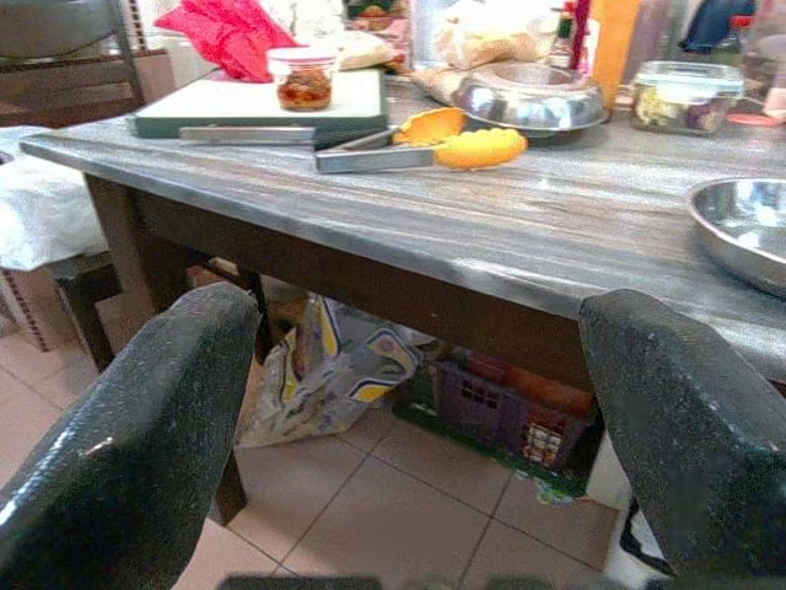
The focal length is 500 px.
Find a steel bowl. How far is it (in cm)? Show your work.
Position in the image: (531, 97)
Opposite edges: (461, 84), (604, 111)
Apparent size = √((604 - 461)² + (111 - 84)²) = 146 px
Physical size ≈ 15.7 cm
Distance = focal length · physical size / apparent size = 500 · 15.7 / 146 = 53.8 cm
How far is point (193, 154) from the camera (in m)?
0.50
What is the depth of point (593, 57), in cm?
58.6
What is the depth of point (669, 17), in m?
0.71
